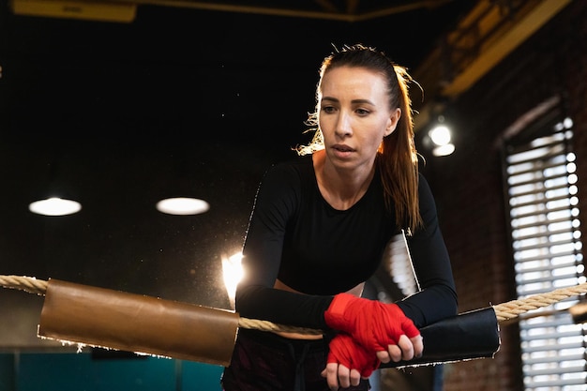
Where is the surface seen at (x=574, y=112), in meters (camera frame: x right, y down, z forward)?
(1.26, -0.38, 3.58)

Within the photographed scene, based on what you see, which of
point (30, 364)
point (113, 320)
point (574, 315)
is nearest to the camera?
point (113, 320)

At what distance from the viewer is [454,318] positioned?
1.37m

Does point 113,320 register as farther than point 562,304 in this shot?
No

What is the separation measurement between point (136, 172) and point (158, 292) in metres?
0.79

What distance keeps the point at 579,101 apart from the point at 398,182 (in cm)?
240

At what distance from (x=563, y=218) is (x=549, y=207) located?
0.63 ft

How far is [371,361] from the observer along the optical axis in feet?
4.10

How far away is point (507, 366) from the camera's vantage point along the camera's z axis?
4.14 meters

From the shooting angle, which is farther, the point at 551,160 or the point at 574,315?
the point at 551,160

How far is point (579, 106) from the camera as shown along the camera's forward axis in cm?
353

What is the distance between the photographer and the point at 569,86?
11.8 feet

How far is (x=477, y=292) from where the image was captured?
14.5 feet

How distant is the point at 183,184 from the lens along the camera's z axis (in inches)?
157

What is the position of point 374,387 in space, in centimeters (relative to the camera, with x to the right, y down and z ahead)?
(30, 72, 297)

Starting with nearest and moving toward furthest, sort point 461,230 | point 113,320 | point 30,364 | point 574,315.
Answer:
point 113,320, point 574,315, point 30,364, point 461,230

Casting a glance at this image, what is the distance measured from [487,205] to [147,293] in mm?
1937

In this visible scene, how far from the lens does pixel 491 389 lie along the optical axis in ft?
13.8

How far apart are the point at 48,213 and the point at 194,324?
2849mm

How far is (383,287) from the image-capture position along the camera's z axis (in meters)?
4.54

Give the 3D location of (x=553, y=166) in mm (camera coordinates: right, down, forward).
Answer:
(1245, -139, 3805)

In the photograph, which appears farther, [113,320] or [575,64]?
[575,64]

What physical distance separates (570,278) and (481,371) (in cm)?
91
